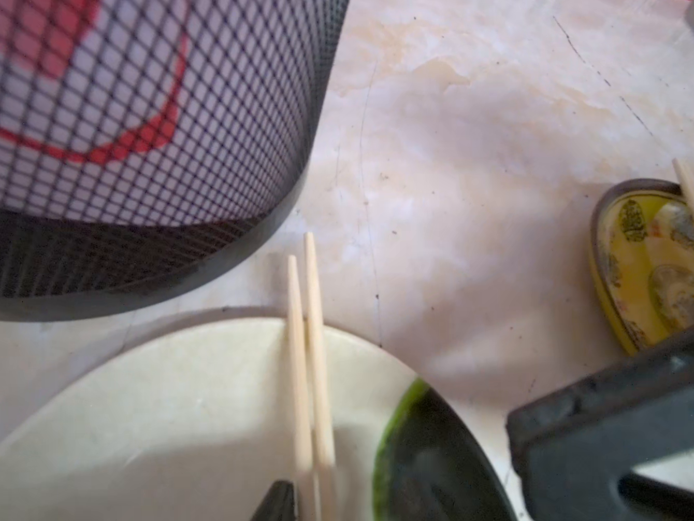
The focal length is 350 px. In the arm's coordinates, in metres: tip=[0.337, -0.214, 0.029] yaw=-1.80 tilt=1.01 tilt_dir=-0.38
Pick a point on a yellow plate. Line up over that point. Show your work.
Yellow plate: at (659, 290)
Going straight down, the gripper lands at: (339, 497)
Offset right in the image ~ 0.174 m
Offset up in the image ~ 0.091 m
Image right, in the arm's axes = (cos(yaw), sin(yaw)) = (cos(-1.80), sin(-1.80)) = (-0.227, -0.974)
Image up, in the arm's axes = (-sin(yaw), cos(yaw)) = (0.974, -0.227)
Move = offset right * image right + offset up * image up = 0.174 * (-0.227, -0.974) + 0.091 * (0.974, -0.227) = (0.049, -0.190) m
New position = tip + move = (0.337, -0.214) + (0.049, -0.190) = (0.386, -0.404) m
Distance to move = sqrt(0.049**2 + (-0.190)**2) = 0.196 m
Lined up to begin with (within 0.02 m)? 0.196 >= 0.02, so no
